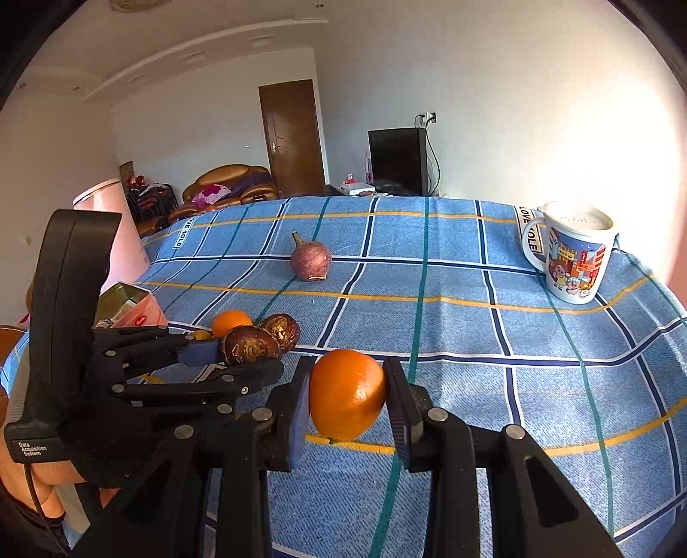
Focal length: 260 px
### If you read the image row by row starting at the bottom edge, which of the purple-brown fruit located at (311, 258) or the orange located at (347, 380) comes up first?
The orange.

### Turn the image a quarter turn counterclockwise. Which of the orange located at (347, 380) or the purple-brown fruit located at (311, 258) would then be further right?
The orange.

